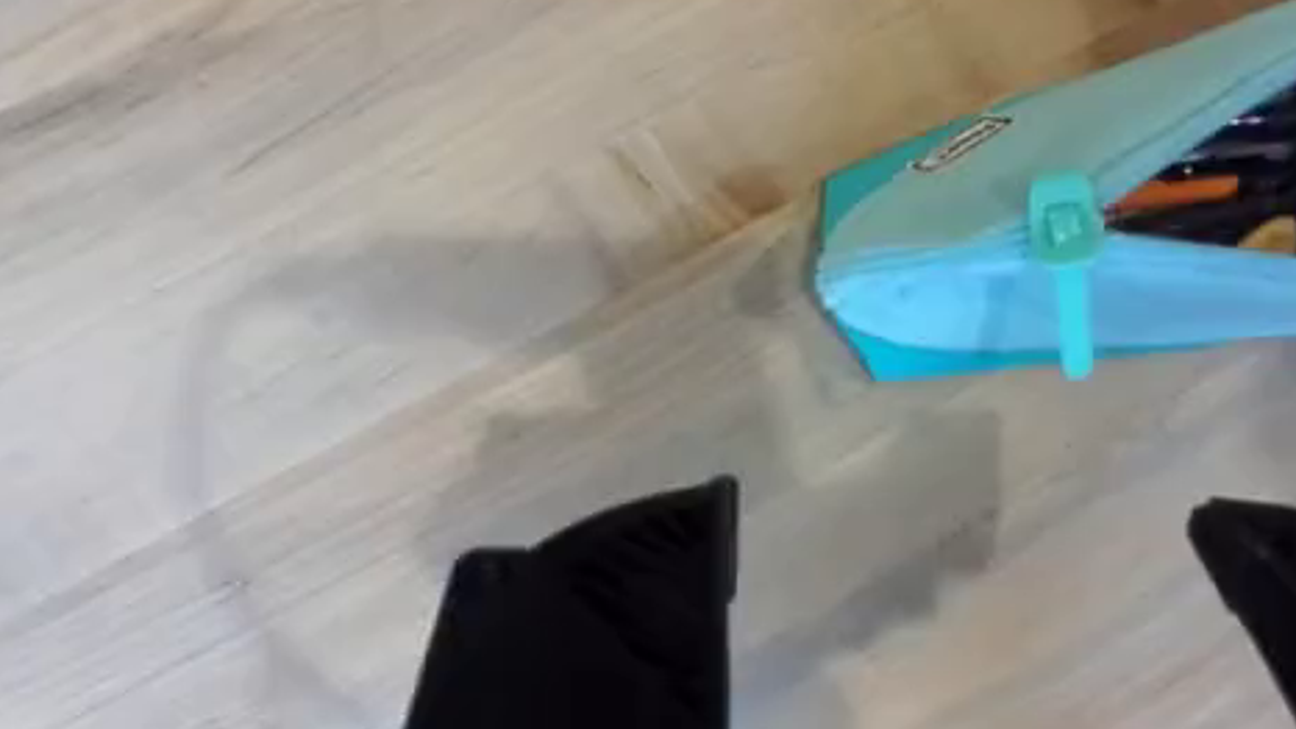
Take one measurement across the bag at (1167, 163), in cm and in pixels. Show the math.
Physical size: about 9.8 cm
Opposite edges: (1148, 56), (1199, 344)
Size in the image = sqrt((1199 - 1148)^2 + (344 - 56)^2) = 292 px
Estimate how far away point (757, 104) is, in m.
0.358
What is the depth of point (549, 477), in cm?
35.4
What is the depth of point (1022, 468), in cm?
38.9
